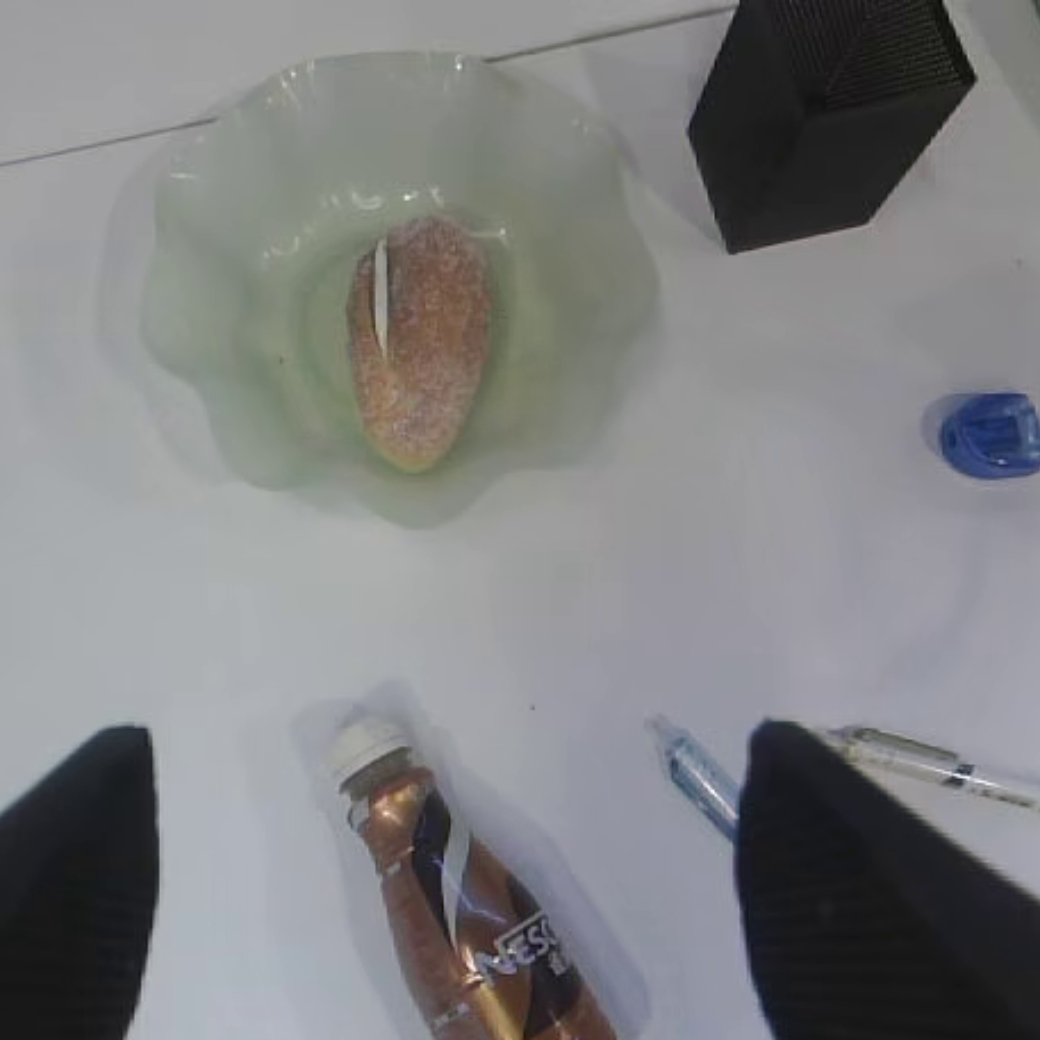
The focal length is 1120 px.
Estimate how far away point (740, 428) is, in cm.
51.3
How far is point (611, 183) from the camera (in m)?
0.49
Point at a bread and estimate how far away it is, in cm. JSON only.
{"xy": [417, 340], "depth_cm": 45.6}
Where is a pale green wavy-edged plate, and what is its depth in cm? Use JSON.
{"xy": [342, 149], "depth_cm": 51.8}
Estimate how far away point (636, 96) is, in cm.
56.3
